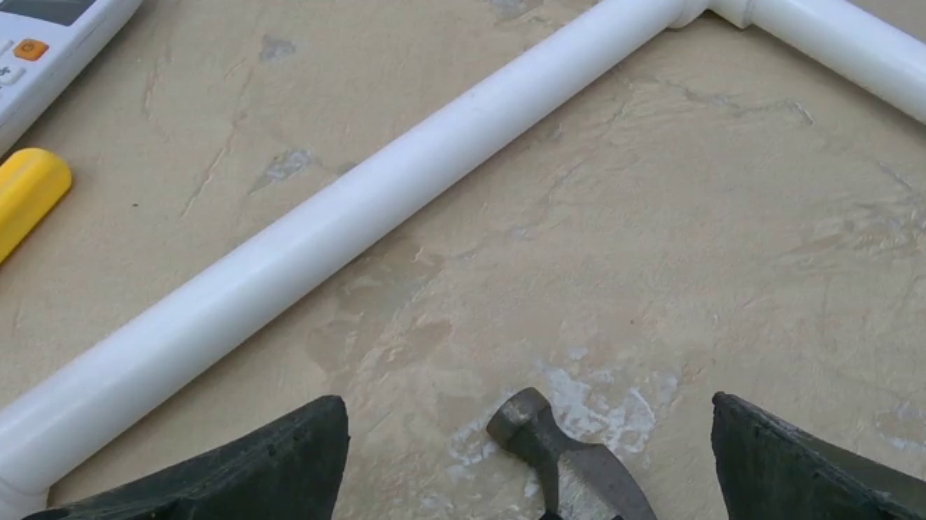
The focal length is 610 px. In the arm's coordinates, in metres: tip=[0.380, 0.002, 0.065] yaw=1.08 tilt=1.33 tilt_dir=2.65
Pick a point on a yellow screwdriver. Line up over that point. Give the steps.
Yellow screwdriver: pixel (9, 204)
Spot straight below the gripper: (530, 453)
Offset right in the picture ≈ -0.184 m
Offset up in the picture ≈ 0.084 m
Picture right, in the arm's axes = (cos(yaw), sin(yaw)) = (cos(1.08), sin(1.08)) = (0.471, 0.882)
Picture up, in the arm's axes = (-sin(yaw), cos(yaw)) = (-0.882, 0.471)
Move = offset right × picture right + offset up × picture up = -0.184 × (0.471, 0.882) + 0.084 × (-0.882, 0.471) = (-0.161, -0.123) m
New position = tip + move = (0.380, 0.002) + (-0.161, -0.123) = (0.219, -0.121) m
Length of the move = √((-0.161)² + (-0.123)²) = 0.203 m
Already lined up (within 0.02 m)? 0.203 ≥ 0.02, so no
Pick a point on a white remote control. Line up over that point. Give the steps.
White remote control: pixel (13, 59)
Spot straight below the gripper: (530, 453)
Offset right in the picture ≈ -0.203 m
Offset up in the picture ≈ 0.148 m
Picture right, in the arm's axes = (cos(yaw), sin(yaw)) = (cos(1.08), sin(1.08)) = (0.471, 0.882)
Picture up, in the arm's axes = (-sin(yaw), cos(yaw)) = (-0.882, 0.471)
Move = offset right × picture right + offset up × picture up = -0.203 × (0.471, 0.882) + 0.148 × (-0.882, 0.471) = (-0.226, -0.109) m
New position = tip + move = (0.380, 0.002) + (-0.226, -0.109) = (0.154, -0.107) m
Length of the move = √((-0.226)² + (-0.109)²) = 0.251 m
Already lined up (within 0.02 m)? 0.251 ≥ 0.02, so no
